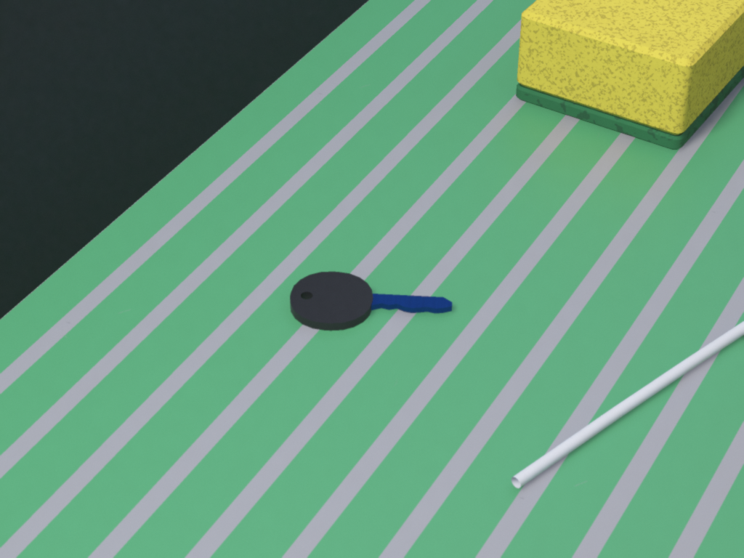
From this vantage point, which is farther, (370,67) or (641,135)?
(370,67)

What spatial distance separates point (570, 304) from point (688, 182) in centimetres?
8.6

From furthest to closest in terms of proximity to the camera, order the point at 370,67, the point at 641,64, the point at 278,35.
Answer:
1. the point at 278,35
2. the point at 370,67
3. the point at 641,64

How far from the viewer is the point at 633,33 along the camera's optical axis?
610mm

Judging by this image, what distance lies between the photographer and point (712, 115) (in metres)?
0.638

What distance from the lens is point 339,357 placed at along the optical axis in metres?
0.524

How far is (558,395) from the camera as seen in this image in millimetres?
510

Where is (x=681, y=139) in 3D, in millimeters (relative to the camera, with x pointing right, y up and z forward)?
(115, 52, 616)

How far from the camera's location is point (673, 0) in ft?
2.068

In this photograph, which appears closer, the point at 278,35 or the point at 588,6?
the point at 588,6

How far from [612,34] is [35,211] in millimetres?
324

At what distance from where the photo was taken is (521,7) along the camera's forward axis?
0.705 meters

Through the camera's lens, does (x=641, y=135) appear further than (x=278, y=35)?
No

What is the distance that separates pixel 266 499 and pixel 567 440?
0.091m

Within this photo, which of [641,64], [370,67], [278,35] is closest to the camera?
[641,64]

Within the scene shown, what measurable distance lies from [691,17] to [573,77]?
0.049 meters

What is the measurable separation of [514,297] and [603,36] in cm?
12.0

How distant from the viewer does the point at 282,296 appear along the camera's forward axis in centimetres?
54.8

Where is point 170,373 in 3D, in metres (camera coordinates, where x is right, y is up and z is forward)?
(-0.063, -0.030, 0.517)

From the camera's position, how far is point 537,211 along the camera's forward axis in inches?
23.11

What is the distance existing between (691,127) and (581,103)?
1.66 inches

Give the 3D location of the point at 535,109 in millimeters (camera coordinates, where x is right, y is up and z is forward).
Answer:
(64, 66, 641)

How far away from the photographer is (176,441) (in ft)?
1.618
